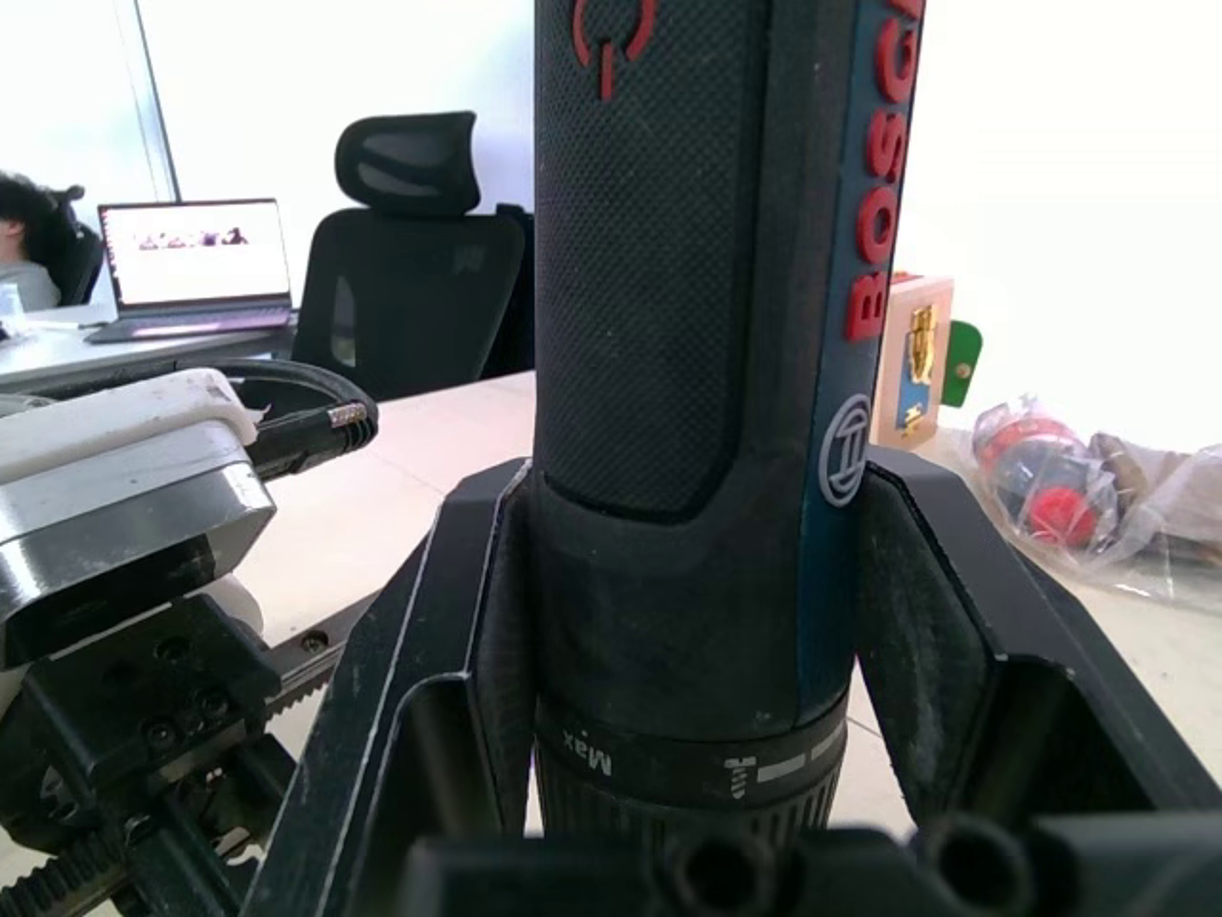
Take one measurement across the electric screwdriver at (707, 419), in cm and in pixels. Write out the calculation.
Actual span ~ 3.3 cm
Opposite edges: (538, 417), (868, 422)
Span in the image = sqrt((868 - 538)**2 + (422 - 417)**2) = 330 px
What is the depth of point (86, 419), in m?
0.092
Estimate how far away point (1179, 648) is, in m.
0.359
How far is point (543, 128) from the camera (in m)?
0.072
